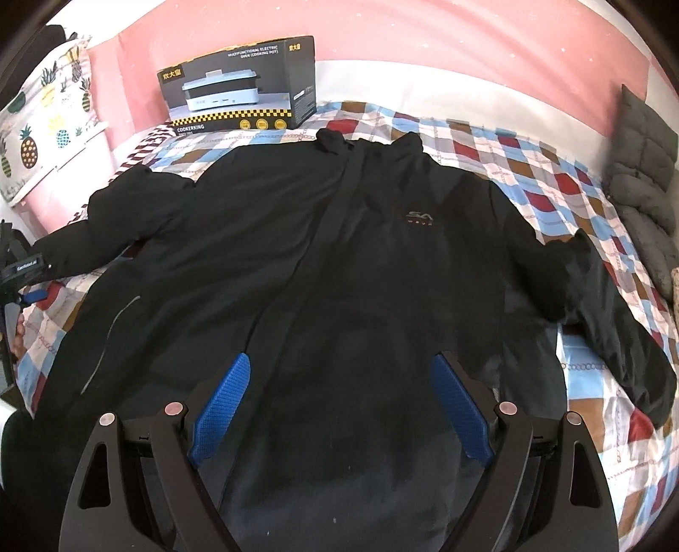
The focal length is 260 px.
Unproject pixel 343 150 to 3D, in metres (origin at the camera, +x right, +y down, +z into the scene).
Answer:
(0.009, -0.209, 0.368)

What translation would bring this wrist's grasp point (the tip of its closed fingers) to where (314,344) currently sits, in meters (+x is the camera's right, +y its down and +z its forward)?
(-0.018, 0.005, 0.052)

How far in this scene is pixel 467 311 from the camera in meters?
0.21

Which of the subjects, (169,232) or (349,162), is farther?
(349,162)

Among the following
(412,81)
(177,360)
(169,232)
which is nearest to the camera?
(177,360)

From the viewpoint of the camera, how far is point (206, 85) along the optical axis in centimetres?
46.0

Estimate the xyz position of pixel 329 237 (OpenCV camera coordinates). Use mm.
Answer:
(-10, -50, 269)

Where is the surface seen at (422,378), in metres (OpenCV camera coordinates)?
(0.057, 0.063, 0.165)

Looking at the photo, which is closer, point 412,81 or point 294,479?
point 294,479

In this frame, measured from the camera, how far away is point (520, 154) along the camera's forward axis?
0.52 metres

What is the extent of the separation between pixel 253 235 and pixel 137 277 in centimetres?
14.4

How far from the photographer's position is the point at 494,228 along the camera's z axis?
0.887 feet

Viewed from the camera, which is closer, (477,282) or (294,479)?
(294,479)

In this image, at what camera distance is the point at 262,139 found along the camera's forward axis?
1.695 ft

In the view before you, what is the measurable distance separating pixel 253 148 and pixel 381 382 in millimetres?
410

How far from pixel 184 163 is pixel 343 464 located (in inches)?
24.57

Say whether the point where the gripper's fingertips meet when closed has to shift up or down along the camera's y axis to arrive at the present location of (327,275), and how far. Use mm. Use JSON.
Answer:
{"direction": "up", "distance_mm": 45}

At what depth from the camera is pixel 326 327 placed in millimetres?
192

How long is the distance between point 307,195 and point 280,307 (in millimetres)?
172

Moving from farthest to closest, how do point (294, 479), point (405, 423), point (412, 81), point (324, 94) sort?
point (324, 94)
point (412, 81)
point (405, 423)
point (294, 479)

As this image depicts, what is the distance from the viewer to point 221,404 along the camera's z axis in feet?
0.26

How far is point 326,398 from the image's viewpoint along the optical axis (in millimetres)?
155

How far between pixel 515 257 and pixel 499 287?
0.05 meters

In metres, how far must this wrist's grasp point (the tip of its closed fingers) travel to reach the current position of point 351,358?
0.05

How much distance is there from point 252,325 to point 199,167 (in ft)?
1.48

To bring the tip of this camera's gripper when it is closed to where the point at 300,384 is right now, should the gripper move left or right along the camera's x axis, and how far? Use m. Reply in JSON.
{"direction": "left", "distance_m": 0.026}

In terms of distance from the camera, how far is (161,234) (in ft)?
0.86
